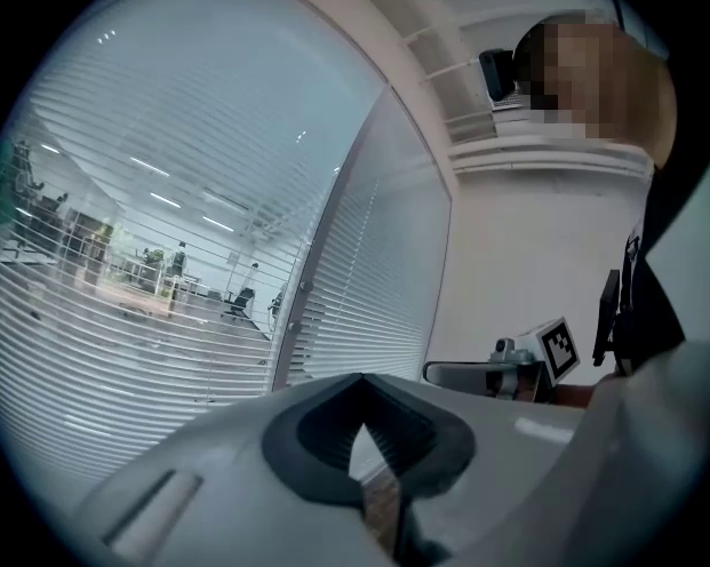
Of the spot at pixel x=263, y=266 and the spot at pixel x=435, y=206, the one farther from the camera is the spot at pixel x=435, y=206.
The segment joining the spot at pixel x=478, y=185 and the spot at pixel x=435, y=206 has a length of 891 millimetres.
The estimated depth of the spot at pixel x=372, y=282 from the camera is 656 millimetres.
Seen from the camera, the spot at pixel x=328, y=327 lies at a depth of 525 millimetres.
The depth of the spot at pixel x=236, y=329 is 343 millimetres.
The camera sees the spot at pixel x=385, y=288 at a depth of 720 millimetres.
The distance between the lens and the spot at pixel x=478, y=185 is 1367 millimetres.
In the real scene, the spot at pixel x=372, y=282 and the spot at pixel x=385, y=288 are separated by 94 millimetres, point to point.
